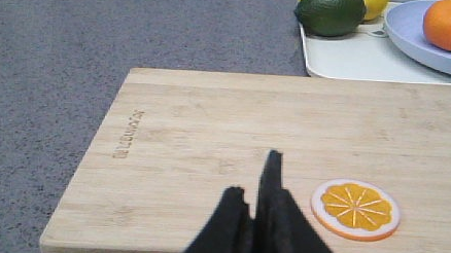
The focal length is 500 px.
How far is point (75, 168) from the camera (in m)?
0.39
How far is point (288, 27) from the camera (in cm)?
67.1
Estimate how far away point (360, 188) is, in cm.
35.2
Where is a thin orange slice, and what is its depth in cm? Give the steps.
Position in the image: (349, 207)
Edge pixels: (312, 195), (397, 224)
Span in the image = √((397 - 312)² + (224 - 195)²) = 90 px
Actual span ≈ 5.7 cm
Distance = focal length × actual span / span in the image = 500 × 5.7 / 90 = 31.7 cm
